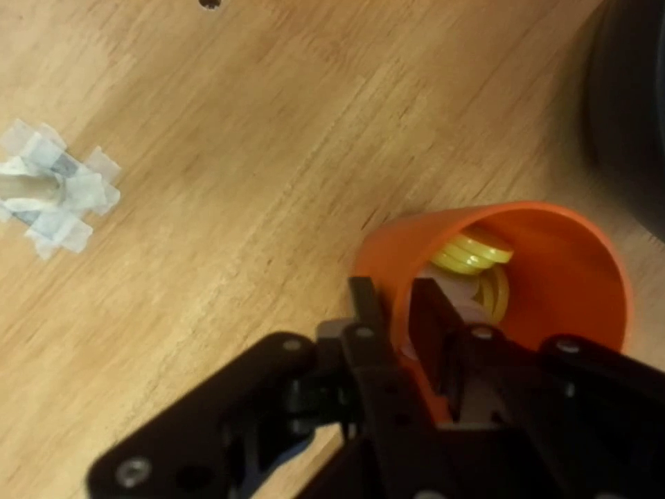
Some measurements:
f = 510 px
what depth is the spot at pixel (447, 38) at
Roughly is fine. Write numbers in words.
two hundred twenty-three millimetres

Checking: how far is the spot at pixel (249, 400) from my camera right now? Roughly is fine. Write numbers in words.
ninety-nine millimetres

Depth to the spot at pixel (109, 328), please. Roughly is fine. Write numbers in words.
two hundred eleven millimetres

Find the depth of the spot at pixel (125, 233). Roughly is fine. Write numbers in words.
two hundred six millimetres

